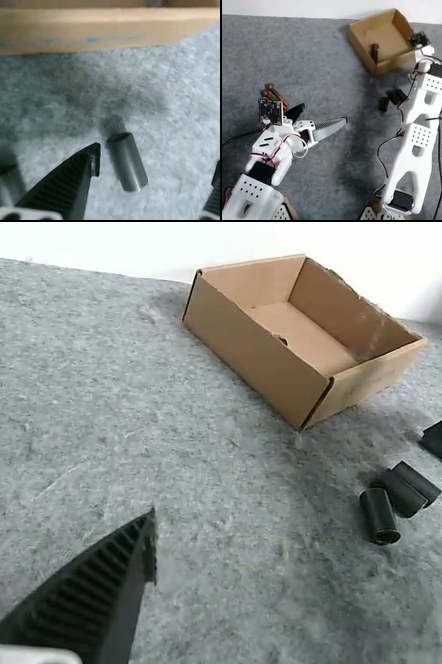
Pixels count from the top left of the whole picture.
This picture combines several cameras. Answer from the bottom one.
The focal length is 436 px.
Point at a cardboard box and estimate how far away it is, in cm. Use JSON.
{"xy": [255, 332], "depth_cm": 34.3}
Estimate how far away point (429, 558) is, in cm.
28.9
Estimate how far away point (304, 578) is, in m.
0.253
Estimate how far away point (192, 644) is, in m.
0.210
